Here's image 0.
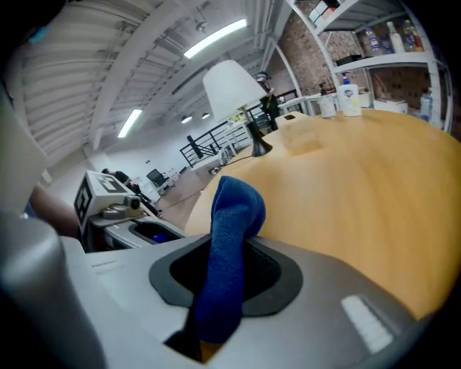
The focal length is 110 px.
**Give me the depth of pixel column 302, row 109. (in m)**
2.279

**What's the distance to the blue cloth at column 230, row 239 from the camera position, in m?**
0.081

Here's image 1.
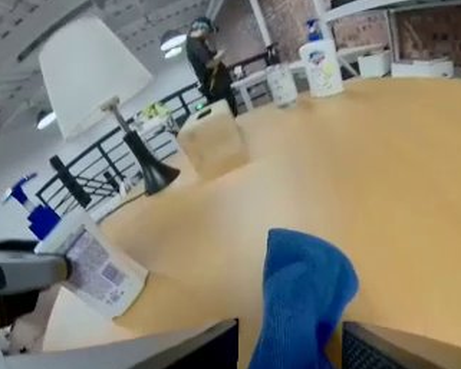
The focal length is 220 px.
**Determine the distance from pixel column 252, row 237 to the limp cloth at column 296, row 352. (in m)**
0.149

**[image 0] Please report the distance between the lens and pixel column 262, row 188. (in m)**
0.266

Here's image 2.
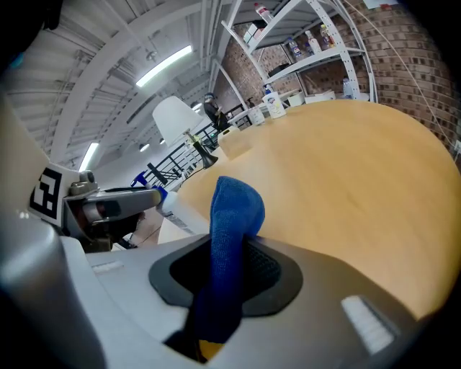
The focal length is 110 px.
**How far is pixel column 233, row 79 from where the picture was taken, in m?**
2.377

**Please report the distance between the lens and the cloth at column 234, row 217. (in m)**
0.090

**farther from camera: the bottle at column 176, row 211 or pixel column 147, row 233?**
pixel column 147, row 233

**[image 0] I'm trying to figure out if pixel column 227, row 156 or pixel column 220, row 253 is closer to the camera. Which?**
pixel column 220, row 253

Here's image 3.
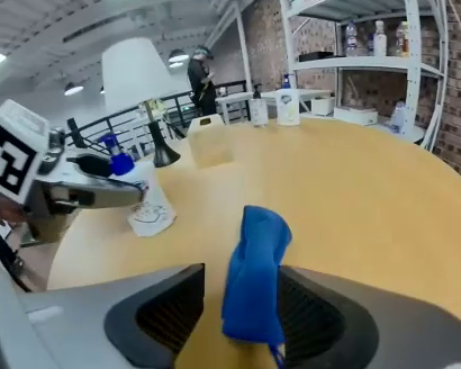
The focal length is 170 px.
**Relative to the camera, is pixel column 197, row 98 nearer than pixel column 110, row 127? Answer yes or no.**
Yes.

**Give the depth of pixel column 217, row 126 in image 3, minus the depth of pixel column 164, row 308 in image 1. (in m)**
0.271

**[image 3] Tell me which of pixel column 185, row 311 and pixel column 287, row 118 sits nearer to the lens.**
pixel column 185, row 311

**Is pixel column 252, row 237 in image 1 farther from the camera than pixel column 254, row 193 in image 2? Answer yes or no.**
Yes.

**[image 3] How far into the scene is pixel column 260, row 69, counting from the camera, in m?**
2.613

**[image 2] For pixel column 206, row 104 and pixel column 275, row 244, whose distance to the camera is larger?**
pixel column 206, row 104

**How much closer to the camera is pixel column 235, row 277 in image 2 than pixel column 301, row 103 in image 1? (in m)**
0.492

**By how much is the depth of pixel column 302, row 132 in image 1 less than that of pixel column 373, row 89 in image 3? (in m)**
0.621

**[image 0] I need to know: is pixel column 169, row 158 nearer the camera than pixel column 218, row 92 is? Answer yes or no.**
No.

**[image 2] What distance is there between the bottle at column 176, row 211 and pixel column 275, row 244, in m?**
0.124

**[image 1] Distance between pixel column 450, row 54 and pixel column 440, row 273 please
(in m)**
1.539

